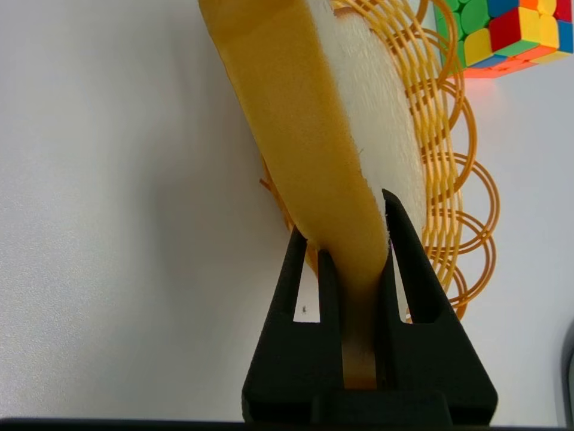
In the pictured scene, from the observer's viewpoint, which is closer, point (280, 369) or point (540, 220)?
point (280, 369)

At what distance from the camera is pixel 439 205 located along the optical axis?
0.187 m

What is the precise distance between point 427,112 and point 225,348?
14.9cm

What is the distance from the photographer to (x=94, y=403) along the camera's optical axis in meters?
0.159

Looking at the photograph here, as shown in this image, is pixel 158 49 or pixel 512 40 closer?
pixel 158 49

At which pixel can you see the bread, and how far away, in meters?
[298, 131], 0.085 meters

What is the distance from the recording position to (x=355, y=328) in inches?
3.88

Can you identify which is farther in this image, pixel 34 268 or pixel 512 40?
pixel 512 40

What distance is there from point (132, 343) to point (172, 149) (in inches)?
3.31

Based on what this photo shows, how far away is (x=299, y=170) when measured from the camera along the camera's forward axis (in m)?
0.089

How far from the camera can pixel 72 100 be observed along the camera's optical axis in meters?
0.159

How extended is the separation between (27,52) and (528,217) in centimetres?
32.9

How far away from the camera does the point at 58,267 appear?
15.5 cm

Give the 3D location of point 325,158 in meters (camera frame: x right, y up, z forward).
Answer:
(0.009, 0.013, 0.086)

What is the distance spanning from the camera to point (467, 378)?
6.9cm

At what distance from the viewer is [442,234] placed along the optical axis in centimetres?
18.6

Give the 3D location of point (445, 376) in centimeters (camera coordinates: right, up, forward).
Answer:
(2.9, -3.0, 6.9)

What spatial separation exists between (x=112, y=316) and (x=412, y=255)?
125 millimetres
